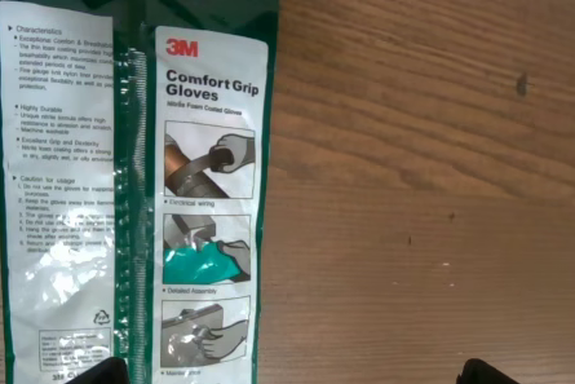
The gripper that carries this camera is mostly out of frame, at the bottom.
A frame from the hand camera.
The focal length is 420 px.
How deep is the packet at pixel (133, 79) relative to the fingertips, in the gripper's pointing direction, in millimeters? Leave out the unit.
148
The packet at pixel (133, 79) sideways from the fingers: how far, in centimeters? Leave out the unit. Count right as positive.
-7.7
